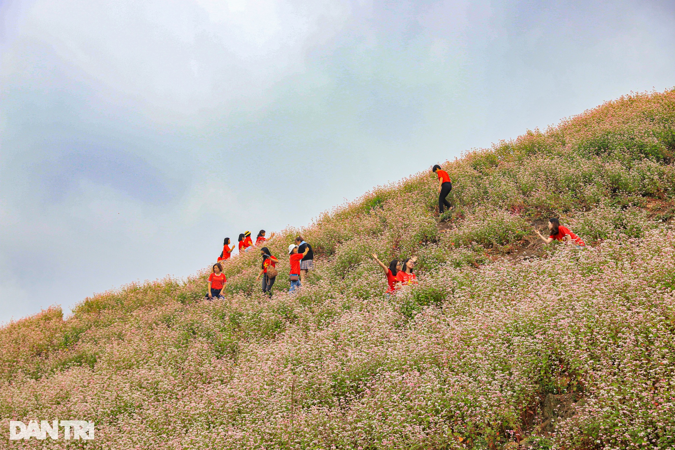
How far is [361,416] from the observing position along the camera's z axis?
5.73 metres

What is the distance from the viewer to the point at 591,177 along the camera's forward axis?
13461mm

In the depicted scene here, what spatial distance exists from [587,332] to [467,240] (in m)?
7.15

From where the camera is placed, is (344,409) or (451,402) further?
(344,409)

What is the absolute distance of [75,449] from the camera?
748cm

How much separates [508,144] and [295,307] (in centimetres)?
1411

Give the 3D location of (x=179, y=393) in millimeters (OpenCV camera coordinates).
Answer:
(-3196, 3413, 8422)

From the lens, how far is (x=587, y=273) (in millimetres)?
8023

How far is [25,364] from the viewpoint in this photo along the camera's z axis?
45.2ft

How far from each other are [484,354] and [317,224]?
15378mm

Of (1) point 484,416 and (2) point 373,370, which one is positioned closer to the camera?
(1) point 484,416

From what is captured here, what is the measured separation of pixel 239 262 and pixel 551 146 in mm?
14543

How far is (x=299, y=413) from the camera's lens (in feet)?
20.4

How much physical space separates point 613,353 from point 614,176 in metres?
9.44

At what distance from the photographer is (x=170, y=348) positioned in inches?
435

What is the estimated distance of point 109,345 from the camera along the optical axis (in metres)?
12.5

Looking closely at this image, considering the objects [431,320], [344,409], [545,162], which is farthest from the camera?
[545,162]

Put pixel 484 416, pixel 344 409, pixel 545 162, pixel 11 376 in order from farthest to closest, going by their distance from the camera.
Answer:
1. pixel 545 162
2. pixel 11 376
3. pixel 344 409
4. pixel 484 416

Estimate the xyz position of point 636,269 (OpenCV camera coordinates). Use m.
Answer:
(5.08, 0.76, 7.07)

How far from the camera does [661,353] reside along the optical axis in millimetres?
4879

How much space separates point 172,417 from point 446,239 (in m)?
9.13

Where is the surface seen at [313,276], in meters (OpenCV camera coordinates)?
(-0.82, 1.75, 14.23)
